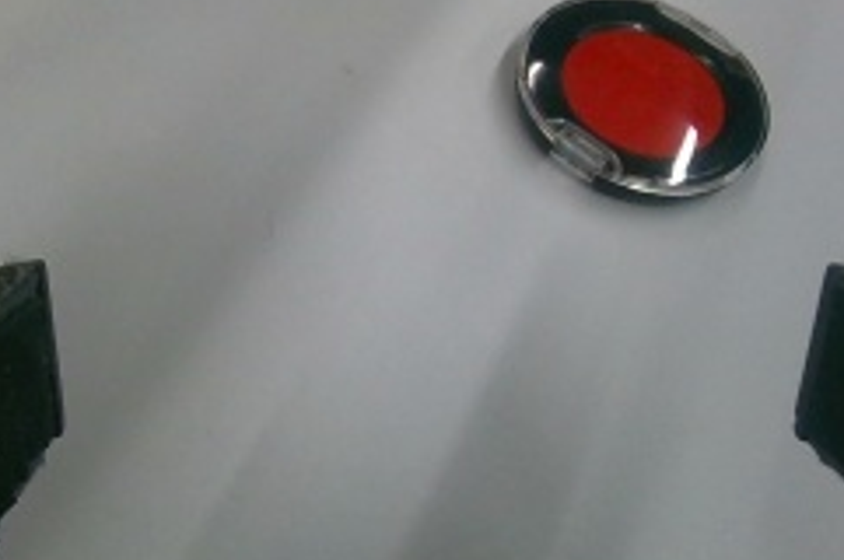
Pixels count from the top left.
> narrower than 0.1 meters, the round compact at (642, 89)?
yep
